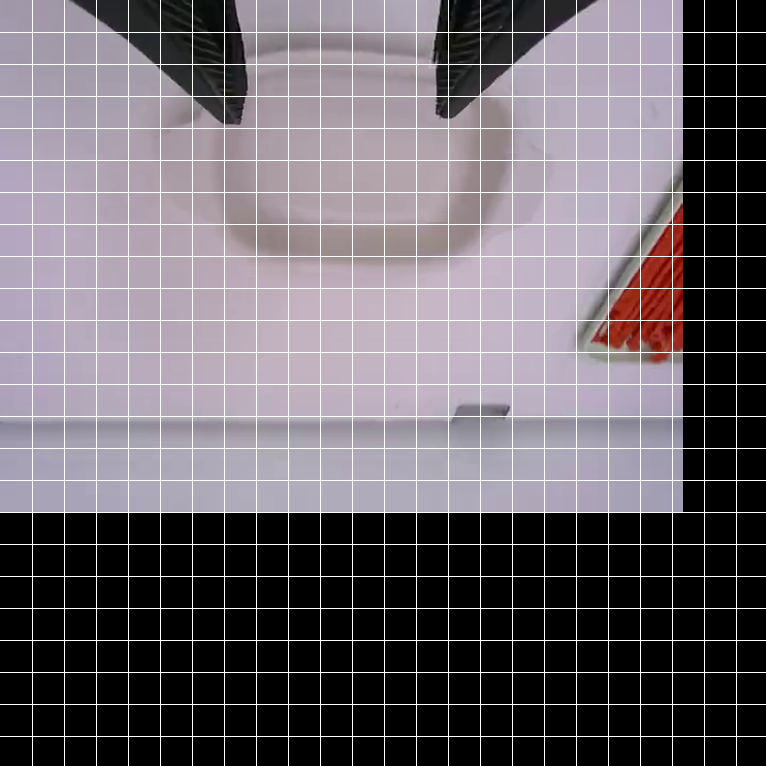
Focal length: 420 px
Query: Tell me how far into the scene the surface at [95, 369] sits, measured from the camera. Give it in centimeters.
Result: 41.5 cm
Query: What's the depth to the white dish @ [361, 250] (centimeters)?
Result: 31.1 cm
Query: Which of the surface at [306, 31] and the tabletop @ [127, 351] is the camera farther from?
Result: the tabletop @ [127, 351]
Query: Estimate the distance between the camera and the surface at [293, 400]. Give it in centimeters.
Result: 46.3 cm
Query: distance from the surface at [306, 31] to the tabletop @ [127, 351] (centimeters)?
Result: 33.2 cm
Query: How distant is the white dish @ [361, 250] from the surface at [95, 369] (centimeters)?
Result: 30.5 cm
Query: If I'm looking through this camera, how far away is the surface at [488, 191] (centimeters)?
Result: 28.0 cm
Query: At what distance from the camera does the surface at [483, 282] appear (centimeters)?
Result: 37.2 cm
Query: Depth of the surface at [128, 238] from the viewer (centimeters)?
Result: 32.4 cm
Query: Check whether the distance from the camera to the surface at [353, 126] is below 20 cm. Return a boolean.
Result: false
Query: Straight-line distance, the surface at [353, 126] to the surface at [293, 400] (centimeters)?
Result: 31.6 cm
